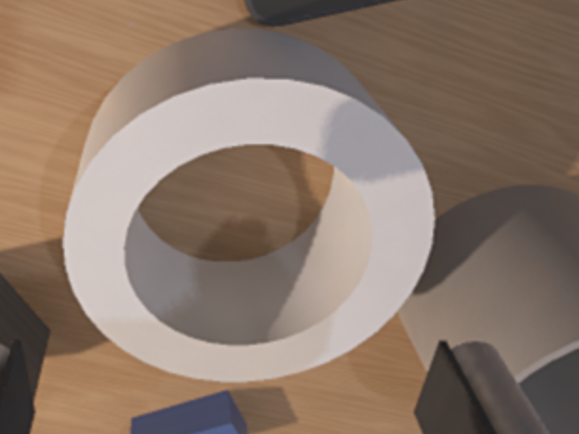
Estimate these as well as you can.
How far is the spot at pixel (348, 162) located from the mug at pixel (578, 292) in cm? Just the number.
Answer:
8.2
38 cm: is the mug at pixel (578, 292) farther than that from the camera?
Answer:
No
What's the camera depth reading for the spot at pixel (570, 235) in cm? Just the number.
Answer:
21.3
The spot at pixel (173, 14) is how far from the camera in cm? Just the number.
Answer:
18.1
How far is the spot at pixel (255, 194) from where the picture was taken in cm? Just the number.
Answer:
22.2
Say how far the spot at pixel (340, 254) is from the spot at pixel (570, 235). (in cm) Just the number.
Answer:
7.5
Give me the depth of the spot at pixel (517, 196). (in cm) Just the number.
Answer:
23.6
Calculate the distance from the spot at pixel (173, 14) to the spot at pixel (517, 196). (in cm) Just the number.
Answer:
14.3
